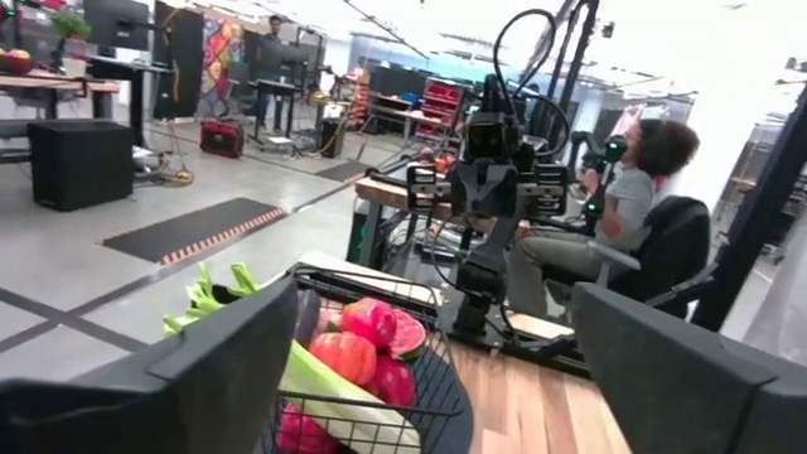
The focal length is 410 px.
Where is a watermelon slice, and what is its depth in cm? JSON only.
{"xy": [407, 346], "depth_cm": 53.4}
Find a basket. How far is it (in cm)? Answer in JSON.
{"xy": [341, 285], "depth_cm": 83.6}
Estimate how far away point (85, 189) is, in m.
2.916
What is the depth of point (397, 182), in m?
1.969
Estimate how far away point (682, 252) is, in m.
1.882
